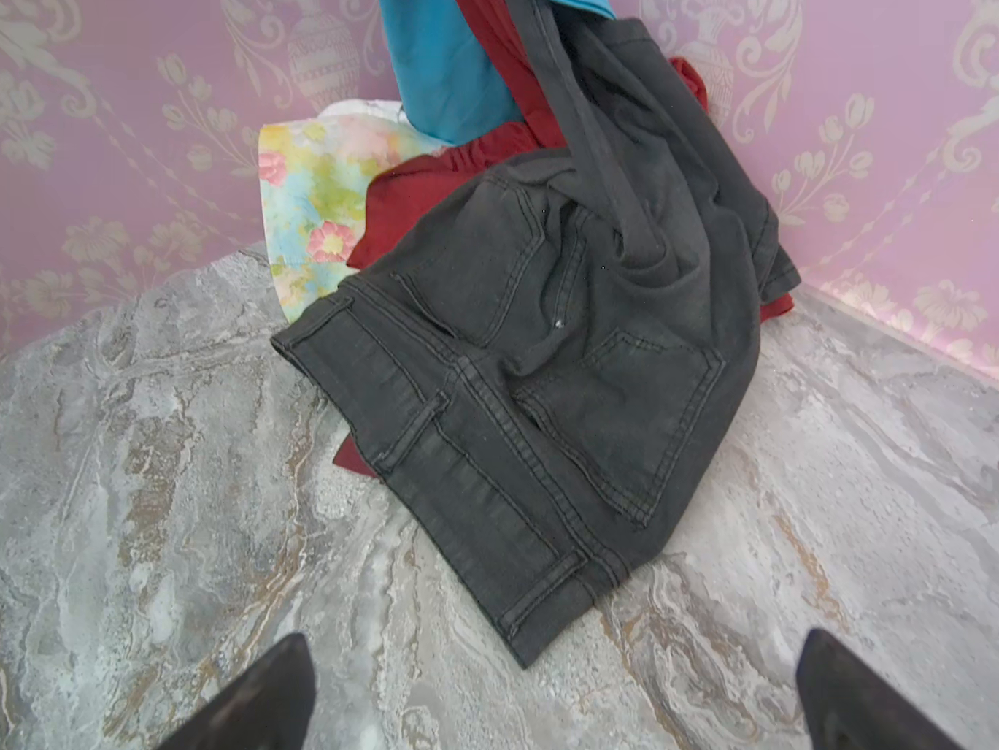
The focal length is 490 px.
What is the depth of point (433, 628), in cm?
28.1
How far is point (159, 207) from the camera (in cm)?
50.8
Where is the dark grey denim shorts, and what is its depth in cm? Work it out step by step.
Pixel: (530, 375)
Opposite edges: (421, 525), (679, 74)
Size in the image = √((679 - 421)² + (525 - 74)²) = 520 px
Real size ≈ 32.9 cm
Depth = focal length · real size / size in the image = 490 · 32.9 / 520 = 31.0 cm
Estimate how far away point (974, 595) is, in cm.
29.1
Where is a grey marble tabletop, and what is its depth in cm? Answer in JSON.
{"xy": [74, 445], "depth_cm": 36.0}
